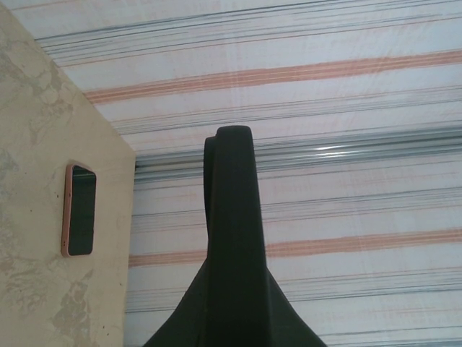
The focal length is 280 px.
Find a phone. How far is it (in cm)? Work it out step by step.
Location: (81, 178)
Endpoints: (76, 255), (81, 165)
Apparent size = √((81 − 76)² + (255 − 165)²) = 90 px
Actual size ≈ 14.9 cm
Distance = focal length × actual size / apparent size = 280 × 14.9 / 90 = 46.4 cm
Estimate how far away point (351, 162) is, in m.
0.775
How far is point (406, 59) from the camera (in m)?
0.502
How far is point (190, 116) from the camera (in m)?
0.624
